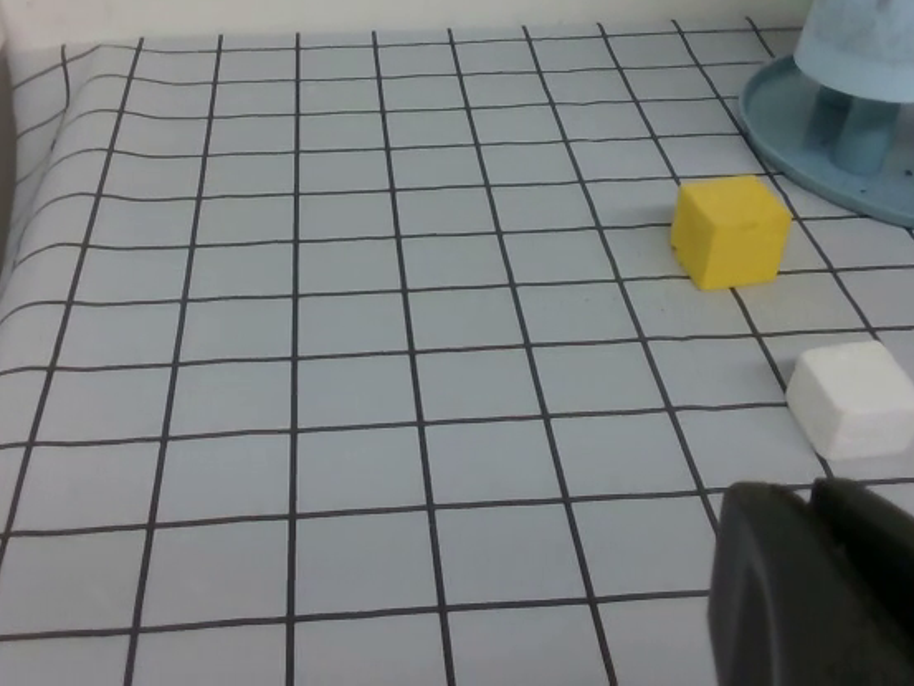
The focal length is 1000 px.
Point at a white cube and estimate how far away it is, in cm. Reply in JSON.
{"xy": [856, 400], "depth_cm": 38.3}
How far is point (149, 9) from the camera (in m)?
0.681
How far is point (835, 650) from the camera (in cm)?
8.5
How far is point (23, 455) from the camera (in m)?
0.395
